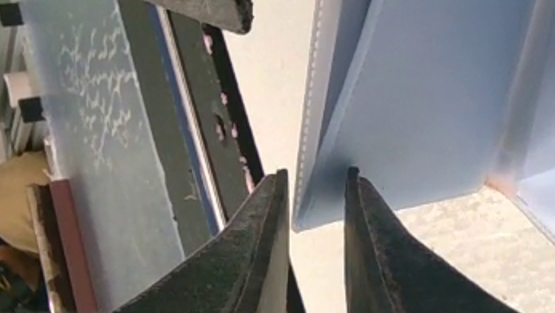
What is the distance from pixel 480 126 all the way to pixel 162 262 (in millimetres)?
355

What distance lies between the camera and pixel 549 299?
0.600 ft

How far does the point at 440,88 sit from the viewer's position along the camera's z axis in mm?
157

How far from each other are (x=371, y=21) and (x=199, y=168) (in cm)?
27.0

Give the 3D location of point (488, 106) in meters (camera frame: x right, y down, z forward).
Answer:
(0.054, -0.013, 0.172)

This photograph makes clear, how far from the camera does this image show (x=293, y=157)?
11.74 inches

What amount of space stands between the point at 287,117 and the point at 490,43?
0.478ft

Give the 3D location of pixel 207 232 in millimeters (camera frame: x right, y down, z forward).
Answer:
(-39, 42, 394)

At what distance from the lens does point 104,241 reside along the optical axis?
64.5cm

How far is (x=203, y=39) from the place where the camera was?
35.8 cm

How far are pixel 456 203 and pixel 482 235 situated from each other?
0.013 meters

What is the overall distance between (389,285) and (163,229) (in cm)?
39.6

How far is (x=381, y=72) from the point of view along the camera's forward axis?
0.144 meters

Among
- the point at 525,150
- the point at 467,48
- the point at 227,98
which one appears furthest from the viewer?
the point at 227,98

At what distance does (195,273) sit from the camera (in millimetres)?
93

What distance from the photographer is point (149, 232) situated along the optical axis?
507mm

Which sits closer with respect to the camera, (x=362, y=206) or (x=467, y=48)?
(x=362, y=206)

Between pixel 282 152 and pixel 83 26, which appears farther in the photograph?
pixel 83 26

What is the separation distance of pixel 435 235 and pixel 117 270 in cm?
44.8

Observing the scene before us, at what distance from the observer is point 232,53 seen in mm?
334

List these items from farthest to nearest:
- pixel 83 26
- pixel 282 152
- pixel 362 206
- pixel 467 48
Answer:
pixel 83 26, pixel 282 152, pixel 467 48, pixel 362 206

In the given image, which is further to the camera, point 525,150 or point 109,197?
point 109,197

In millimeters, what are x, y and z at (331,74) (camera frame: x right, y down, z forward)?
(11, -17, 141)
